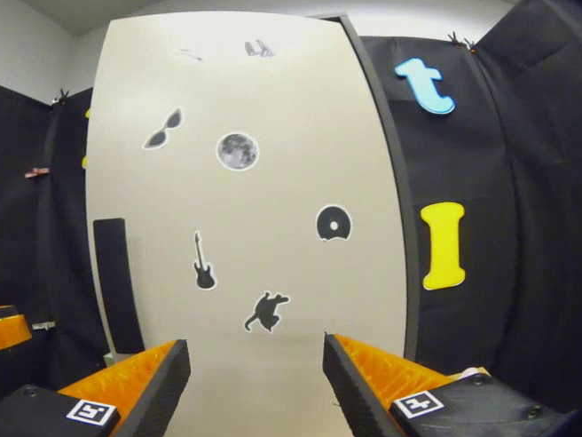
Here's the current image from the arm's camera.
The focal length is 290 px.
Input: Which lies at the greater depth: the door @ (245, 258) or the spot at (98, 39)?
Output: The spot at (98, 39)
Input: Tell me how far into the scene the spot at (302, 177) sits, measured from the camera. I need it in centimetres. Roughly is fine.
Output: ~30 cm
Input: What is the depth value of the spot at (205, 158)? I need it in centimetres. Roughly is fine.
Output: ~28 cm
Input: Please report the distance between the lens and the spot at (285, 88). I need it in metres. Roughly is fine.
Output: ~0.30 m
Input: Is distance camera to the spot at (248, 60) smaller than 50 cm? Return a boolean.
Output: True
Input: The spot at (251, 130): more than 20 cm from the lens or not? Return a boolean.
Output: True
